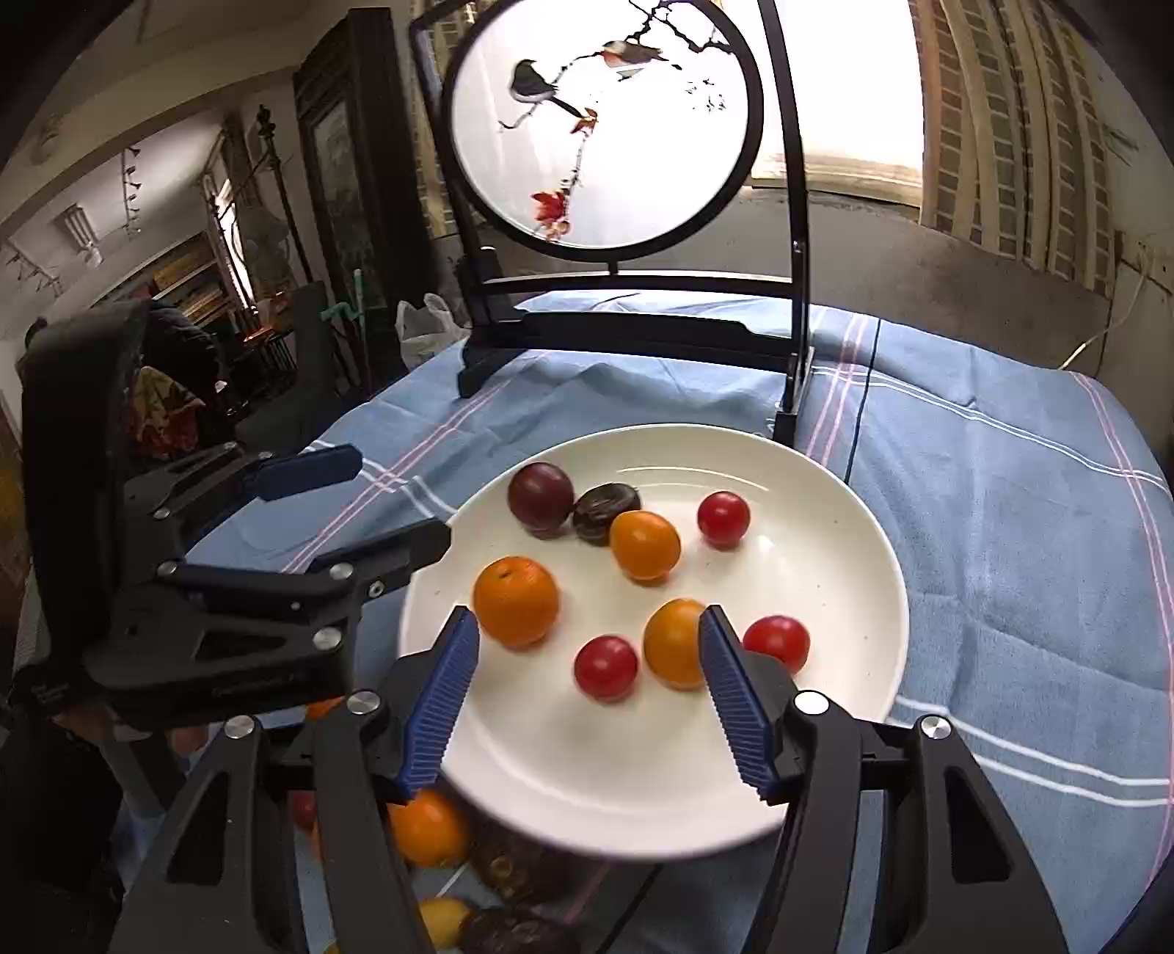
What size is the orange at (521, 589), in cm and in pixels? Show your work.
Physical size ≈ 4.4 cm
Endpoints: (493, 638), (537, 563)
Apparent size = √((537 - 493)² + (638 - 563)²) = 87 px
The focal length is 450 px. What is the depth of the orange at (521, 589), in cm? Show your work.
Distance from the camera = focal length × physical size / apparent size = 450 × 4.4 / 87 = 22.8 cm
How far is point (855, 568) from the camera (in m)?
0.21
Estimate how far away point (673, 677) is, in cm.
18.3
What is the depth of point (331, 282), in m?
1.58
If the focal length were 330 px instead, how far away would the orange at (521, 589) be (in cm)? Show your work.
Distance from the camera = focal length × physical size / apparent size = 330 × 4.4 / 87 = 16.7 cm
